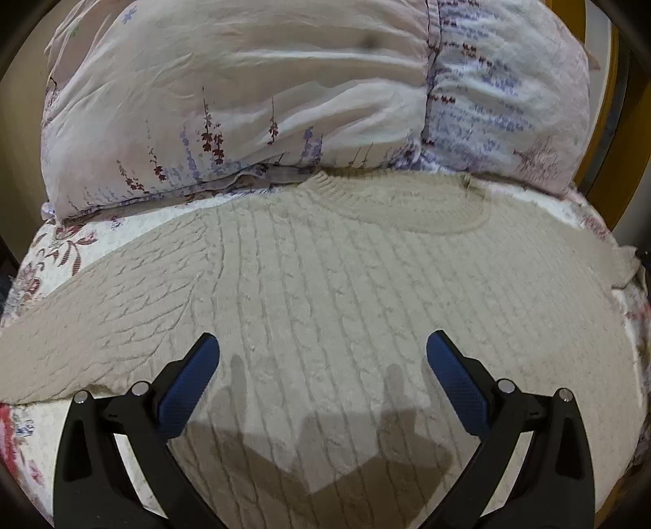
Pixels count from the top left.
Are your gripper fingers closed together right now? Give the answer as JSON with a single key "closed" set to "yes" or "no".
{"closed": "no"}

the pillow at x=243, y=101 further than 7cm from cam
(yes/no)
yes

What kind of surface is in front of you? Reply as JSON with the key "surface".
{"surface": "bed with floral bedding"}

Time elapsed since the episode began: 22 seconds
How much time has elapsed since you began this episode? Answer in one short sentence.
22 seconds have elapsed since the episode began.

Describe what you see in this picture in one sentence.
A beige cable-knit sweater is laid out on floral bedding in front of floral-patterned pillows, with two black gripper fingers with dark blue pads reaching in from the bottom.

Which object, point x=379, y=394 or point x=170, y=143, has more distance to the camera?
point x=170, y=143

